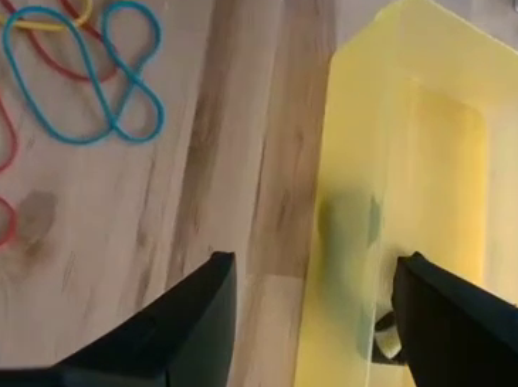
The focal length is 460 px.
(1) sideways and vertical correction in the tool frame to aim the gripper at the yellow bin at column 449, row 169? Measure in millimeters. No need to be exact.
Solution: right 122 mm / down 53 mm
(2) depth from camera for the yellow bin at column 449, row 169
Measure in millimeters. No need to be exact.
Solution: ~351 mm
